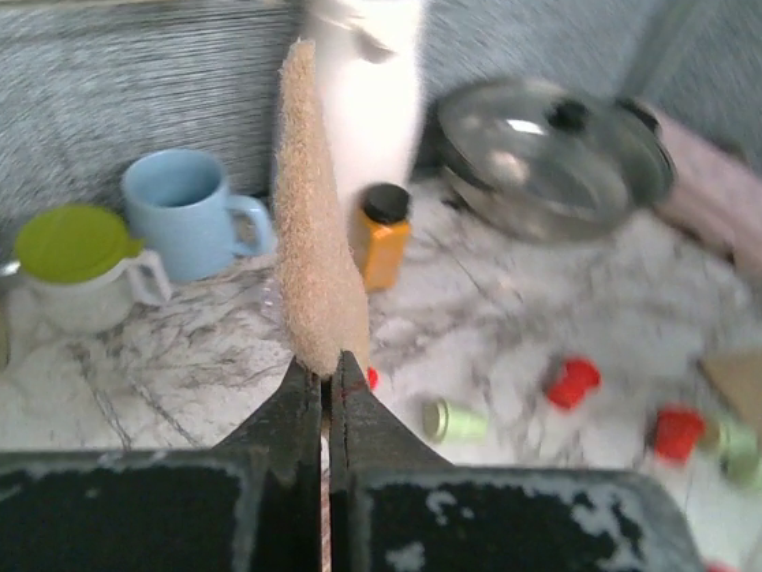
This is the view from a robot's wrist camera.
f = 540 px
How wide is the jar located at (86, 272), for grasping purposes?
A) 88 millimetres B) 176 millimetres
A
